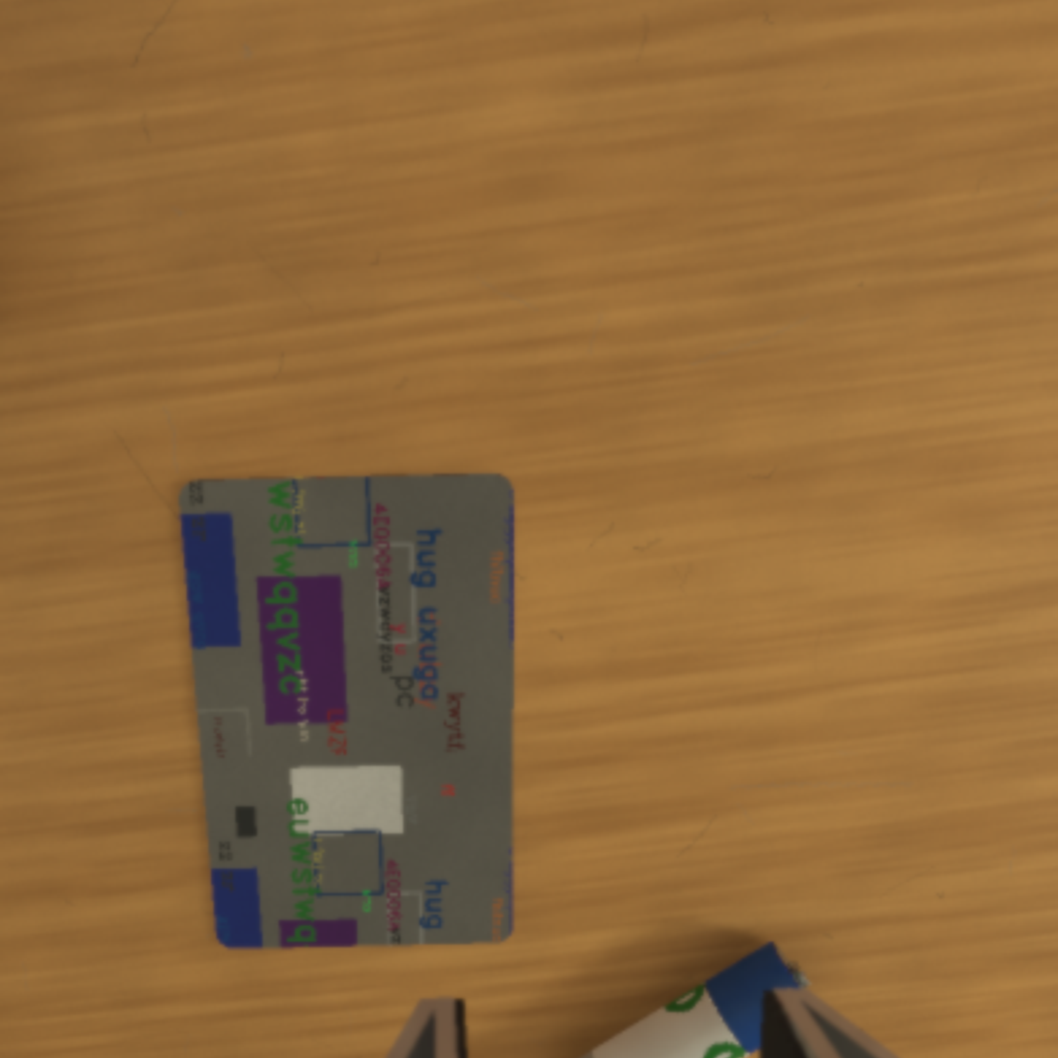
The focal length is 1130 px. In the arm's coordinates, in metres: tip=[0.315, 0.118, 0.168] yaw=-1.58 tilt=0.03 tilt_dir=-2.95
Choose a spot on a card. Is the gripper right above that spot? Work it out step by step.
Card: pixel (355, 707)
Where the gripper would land: (532, 742)
Error right in the image ≈ -0.030 m
Error up in the image ≈ 0.009 m
Image right, in the arm's axes = (cos(yaw), sin(yaw)) = (cos(-1.58), sin(-1.58)) = (-0.009, -1.000)
Image up, in the arm's axes = (-sin(yaw), cos(yaw)) = (1.000, -0.009)
Move = error right × image right + error up × image up = -0.030 × (-0.009, -1.000) + 0.009 × (1.000, -0.009) = (0.009, 0.030) m
New position = tip + move = (0.315, 0.118) + (0.009, 0.030) = (0.324, 0.148) m
Distance to move = √(0.009² + 0.030²) = 0.031 m
Lined up (within 0.02 m)? 0.031 ≥ 0.02, so no
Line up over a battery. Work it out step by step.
Battery: pixel (669, 1051)
Where the gripper would land: (532, 742)
Error right in the image ≈ 0.023 m
Error up in the image ≈ -0.054 m
Image right, in the arm's axes = (cos(yaw), sin(yaw)) = (cos(-1.58), sin(-1.58)) = (-0.009, -1.000)
Image up, in the arm's axes = (-sin(yaw), cos(yaw)) = (1.000, -0.009)
Move = error right × image right + error up × image up = 0.023 × (-0.009, -1.000) + (-0.054) × (1.000, -0.009) = (-0.054, -0.023) m
New position = tip + move = (0.315, 0.118) + (-0.054, -0.023) = (0.261, 0.095) m
Distance to move = √((-0.054)² + (-0.023)²) = 0.059 m
Lined up already (within 0.02 m)? 0.059 ≥ 0.02, so no
